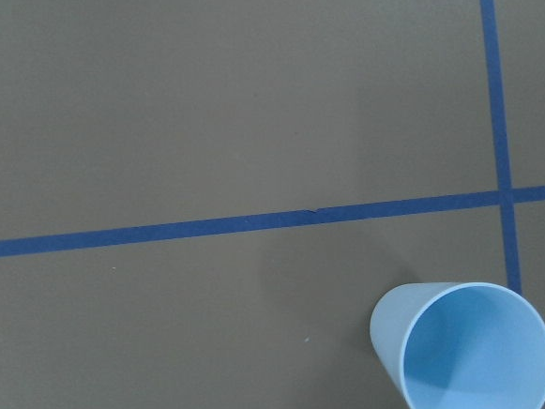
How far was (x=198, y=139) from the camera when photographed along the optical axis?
27.9 cm

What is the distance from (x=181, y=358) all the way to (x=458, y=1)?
300mm

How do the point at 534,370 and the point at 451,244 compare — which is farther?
the point at 451,244

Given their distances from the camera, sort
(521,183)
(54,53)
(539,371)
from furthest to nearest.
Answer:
(521,183) → (54,53) → (539,371)

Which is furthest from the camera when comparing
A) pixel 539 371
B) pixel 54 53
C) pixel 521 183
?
pixel 521 183

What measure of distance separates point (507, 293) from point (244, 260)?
0.492ft

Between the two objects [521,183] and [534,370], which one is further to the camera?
[521,183]

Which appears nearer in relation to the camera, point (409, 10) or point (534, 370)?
point (534, 370)

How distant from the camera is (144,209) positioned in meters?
0.275

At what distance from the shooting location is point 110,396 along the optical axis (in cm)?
27.1

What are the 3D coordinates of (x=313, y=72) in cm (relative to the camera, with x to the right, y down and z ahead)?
(2.7, -8.6, 28.6)

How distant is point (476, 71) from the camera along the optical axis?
295 millimetres

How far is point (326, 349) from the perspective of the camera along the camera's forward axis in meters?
0.282

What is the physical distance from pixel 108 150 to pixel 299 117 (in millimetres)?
123

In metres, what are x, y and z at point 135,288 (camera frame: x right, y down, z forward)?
(-0.085, 0.053, 0.273)

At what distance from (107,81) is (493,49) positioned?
25.8cm

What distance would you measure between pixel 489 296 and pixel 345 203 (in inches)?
4.01

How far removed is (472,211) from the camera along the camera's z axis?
0.293 metres

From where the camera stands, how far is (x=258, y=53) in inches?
11.16

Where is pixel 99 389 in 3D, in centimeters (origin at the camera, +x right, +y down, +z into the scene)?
(-10.7, 11.5, 27.0)

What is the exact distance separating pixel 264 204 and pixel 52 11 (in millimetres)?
179

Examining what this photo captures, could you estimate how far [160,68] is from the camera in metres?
0.278

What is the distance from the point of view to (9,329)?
0.876ft
